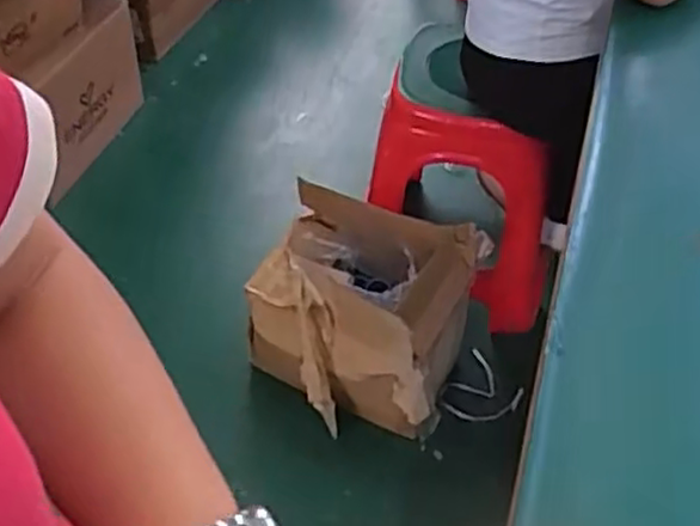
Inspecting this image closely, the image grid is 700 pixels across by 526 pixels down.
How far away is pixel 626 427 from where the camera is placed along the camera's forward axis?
0.638 m

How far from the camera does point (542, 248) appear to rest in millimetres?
1564

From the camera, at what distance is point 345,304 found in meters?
1.328

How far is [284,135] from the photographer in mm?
2007

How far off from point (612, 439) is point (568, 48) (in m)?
0.726

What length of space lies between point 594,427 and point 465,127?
79.9cm

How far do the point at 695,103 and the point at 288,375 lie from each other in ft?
2.810

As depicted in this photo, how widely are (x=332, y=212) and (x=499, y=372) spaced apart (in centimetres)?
44.4

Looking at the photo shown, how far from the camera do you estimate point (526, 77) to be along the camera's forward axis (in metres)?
1.271

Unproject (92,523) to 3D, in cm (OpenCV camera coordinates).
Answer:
(-9.8, 9.9, 32.6)

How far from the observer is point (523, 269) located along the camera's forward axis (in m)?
1.594

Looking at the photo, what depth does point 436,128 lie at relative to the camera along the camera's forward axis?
138.0 cm

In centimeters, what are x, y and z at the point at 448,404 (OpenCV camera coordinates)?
(18.7, 25.9, 152.6)

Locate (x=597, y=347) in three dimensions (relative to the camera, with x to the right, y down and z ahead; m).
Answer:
(0.209, 0.069, 0.679)

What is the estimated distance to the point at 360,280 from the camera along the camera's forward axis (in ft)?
4.723

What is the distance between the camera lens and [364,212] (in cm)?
142.1
